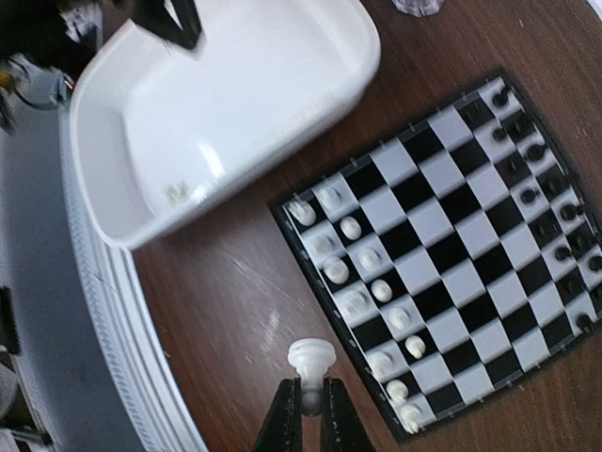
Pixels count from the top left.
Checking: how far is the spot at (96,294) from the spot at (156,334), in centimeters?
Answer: 13 cm
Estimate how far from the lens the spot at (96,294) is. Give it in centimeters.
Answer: 40 cm
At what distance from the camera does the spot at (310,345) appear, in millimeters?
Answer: 96 mm
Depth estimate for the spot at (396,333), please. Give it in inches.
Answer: 11 in
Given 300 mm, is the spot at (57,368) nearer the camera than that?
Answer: no
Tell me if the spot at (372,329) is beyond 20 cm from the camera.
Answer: yes
